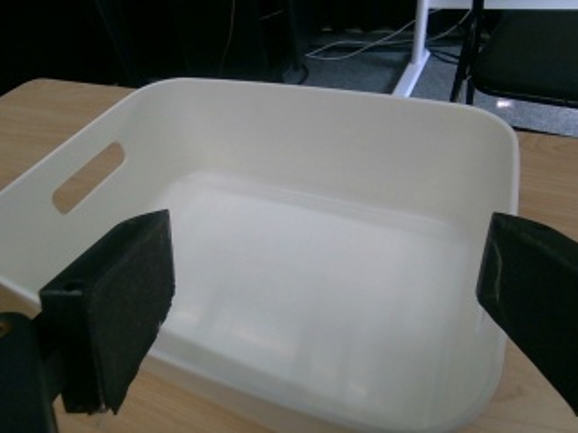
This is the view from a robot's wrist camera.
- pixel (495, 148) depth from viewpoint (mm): 229
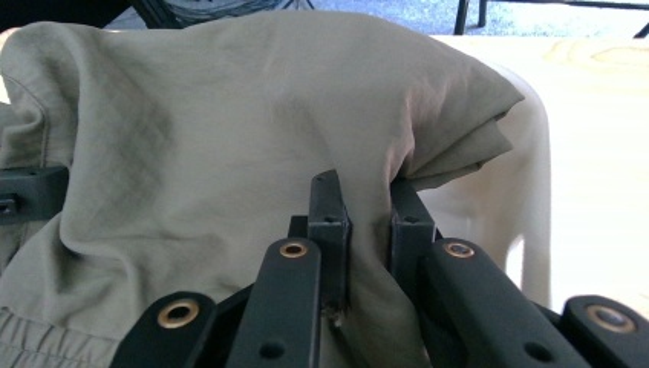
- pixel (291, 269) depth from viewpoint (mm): 65
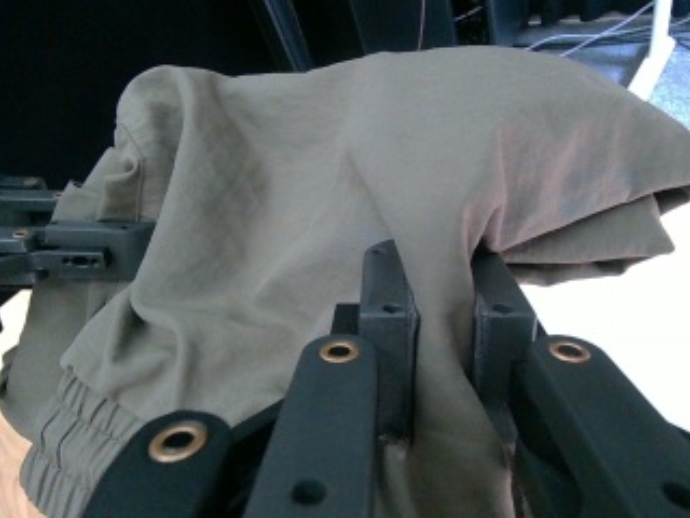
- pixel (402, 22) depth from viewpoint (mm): 1452
